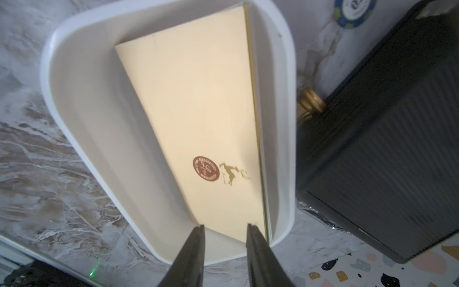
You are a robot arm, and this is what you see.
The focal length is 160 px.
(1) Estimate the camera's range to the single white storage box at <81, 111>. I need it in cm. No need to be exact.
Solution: 12 cm.
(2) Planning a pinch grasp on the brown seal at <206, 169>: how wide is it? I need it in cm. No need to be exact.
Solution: 3 cm.
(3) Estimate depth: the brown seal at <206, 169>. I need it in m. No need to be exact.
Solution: 0.16 m.
